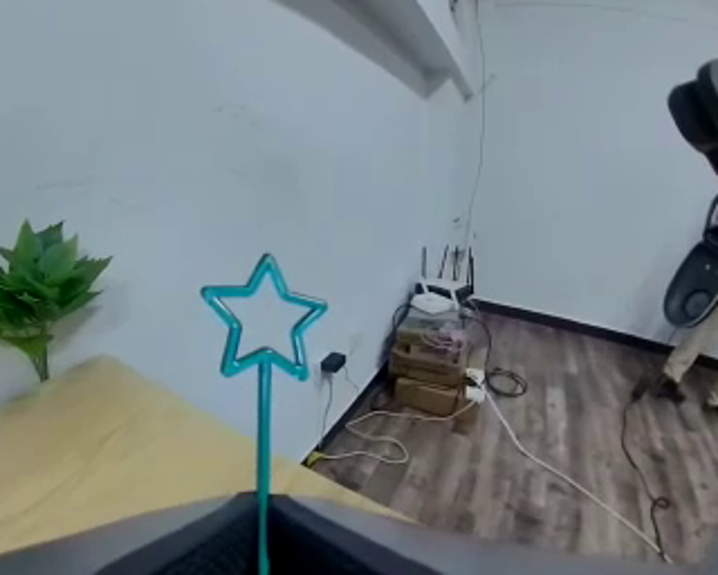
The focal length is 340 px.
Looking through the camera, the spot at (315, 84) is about 30.7 in away.
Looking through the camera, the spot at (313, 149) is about 31.9 in away.
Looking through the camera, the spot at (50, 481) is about 7.2 in away.
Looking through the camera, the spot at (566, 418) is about 61.1 in away.
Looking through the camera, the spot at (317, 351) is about 39.6 in away.
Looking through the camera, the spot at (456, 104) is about 81.9 in away.
